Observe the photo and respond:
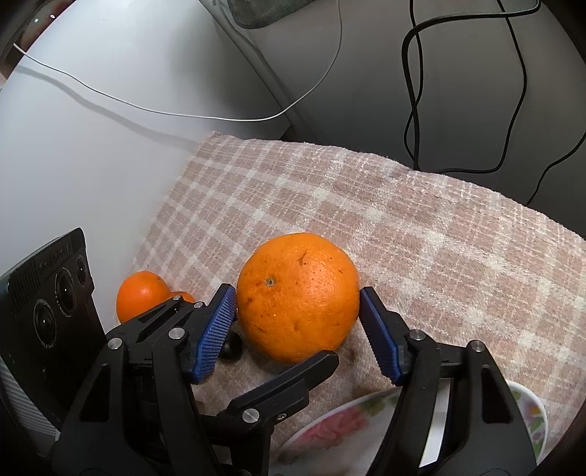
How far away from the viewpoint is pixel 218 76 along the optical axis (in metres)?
0.299

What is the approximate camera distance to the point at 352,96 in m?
0.285

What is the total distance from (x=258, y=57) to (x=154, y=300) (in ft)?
1.302

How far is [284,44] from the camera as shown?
250 mm

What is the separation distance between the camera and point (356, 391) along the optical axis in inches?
4.34

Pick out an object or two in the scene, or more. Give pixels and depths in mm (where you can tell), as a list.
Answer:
- small dark fruit (231, 346): 149 mm
- flowered plate (527, 414)
- checked cloth (421, 227): 137 mm

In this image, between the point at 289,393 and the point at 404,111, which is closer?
the point at 289,393

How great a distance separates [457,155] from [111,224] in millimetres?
525

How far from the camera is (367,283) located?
0.457 ft

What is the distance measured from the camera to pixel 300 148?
0.719 feet

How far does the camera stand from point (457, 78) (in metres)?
0.152

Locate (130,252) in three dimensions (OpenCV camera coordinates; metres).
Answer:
(-0.273, 0.036, 0.303)

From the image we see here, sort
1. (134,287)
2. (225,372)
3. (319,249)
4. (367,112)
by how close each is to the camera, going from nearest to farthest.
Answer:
1. (319,249)
2. (225,372)
3. (134,287)
4. (367,112)

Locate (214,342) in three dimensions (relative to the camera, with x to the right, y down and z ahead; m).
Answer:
(-0.033, 0.046, 0.081)

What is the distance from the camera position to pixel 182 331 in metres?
0.072

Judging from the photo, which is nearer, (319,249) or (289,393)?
(289,393)

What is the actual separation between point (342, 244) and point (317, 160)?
86 millimetres

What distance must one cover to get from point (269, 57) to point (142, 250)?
37.7cm
